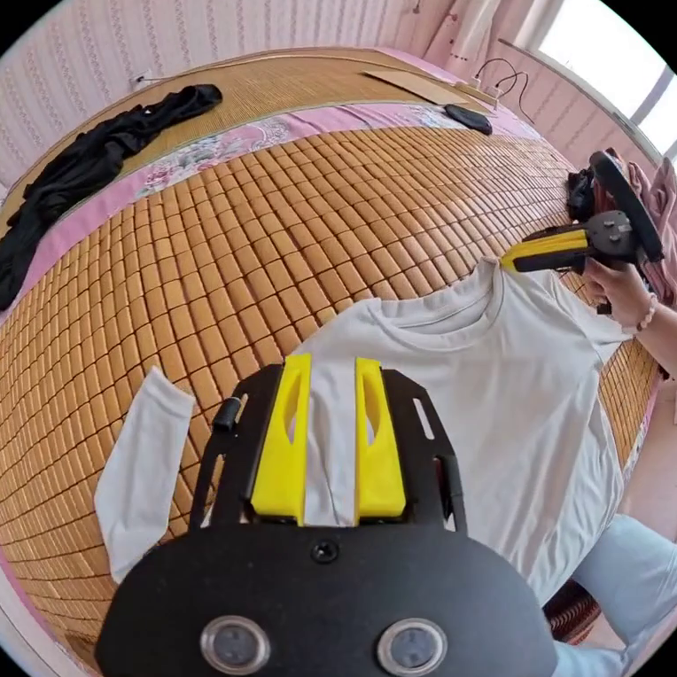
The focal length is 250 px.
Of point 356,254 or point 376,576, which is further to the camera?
point 356,254

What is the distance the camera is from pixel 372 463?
0.227ft

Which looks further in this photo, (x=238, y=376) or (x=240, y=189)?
(x=240, y=189)

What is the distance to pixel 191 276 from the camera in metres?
0.239

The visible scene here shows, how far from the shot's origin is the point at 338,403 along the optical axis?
21.7cm

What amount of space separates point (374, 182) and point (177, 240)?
0.270 m

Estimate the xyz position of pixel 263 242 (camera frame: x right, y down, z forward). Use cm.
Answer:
(-8.3, -10.8, 26.0)

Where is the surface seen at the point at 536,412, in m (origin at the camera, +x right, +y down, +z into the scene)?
(0.244, 0.086, 0.240)

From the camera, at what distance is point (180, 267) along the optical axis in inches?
9.53

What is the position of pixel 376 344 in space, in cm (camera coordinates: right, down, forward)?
(3.6, 0.5, 23.5)

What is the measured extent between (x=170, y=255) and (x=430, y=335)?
304 millimetres

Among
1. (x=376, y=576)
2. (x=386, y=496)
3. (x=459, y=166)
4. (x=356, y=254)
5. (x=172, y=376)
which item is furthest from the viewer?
(x=459, y=166)

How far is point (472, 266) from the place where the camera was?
0.286 m

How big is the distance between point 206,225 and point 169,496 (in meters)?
0.297

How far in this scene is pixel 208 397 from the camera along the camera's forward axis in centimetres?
20.1

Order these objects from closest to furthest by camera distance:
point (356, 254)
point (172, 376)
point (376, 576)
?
point (376, 576) < point (172, 376) < point (356, 254)

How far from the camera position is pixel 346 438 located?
0.214 metres

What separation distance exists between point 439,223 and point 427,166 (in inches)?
5.87

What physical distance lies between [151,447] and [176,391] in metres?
0.059

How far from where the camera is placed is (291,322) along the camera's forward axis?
0.234 meters

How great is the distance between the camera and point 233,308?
233 millimetres

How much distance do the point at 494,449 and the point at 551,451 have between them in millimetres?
105
